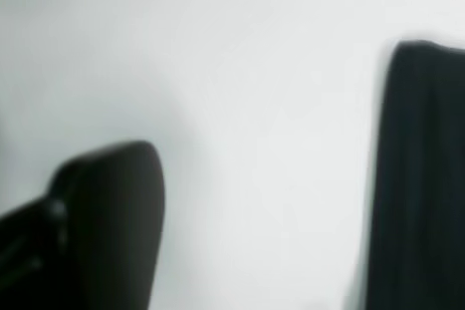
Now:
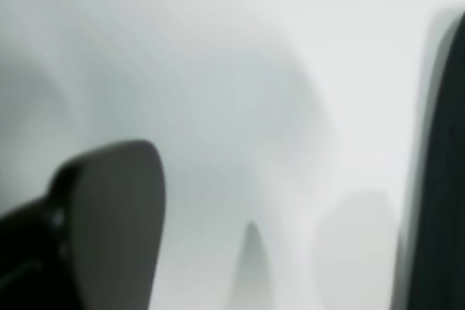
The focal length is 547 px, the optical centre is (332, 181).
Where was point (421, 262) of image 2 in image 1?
[387, 209]
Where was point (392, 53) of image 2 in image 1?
[362, 72]
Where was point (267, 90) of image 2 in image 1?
[277, 102]
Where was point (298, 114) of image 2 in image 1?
[299, 116]
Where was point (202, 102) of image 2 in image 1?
[233, 113]
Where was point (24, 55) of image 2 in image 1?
[114, 91]
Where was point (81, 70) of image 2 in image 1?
[152, 98]
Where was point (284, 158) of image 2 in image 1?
[289, 145]
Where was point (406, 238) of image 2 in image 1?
[376, 193]
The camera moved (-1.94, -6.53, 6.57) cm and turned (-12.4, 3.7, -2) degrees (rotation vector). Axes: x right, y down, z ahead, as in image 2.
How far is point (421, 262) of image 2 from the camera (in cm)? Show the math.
In image 1: (387, 209)
Lens distortion: small
With the camera's turn undone = (387, 209) rotated by (12.4, -3.7, 2) degrees = (353, 91)
Disparity in y = 91 - 262 = -171 px
Pixels from centre = 91 - 181 = -90 px
Depth = (focal length × move down - pixels from centre × move ahead) / disparity = (547 × (-6.53) - (-90) × 6.57) / (-171) = (-3571.91 - (-591.3)) / (-171) = -2980.61 / (-171) = 17.4 cm
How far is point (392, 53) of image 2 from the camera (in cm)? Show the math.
In image 1: (362, 72)
Lens distortion: small
With the camera's turn undone = (362, 72) rotated by (12.4, -3.7, 2) degrees = (334, -58)
Disparity in y = -58 - 53 = -111 px
Pixels from centre = -58 - 181 = -239 px
Depth = (focal length × move down - pixels from centre × move ahead) / disparity = (547 × (-6.53) - (-239) × 6.57) / (-111) = (-3571.91 - (-1570.23)) / (-111) = -2001.68 / (-111) = 18.0 cm
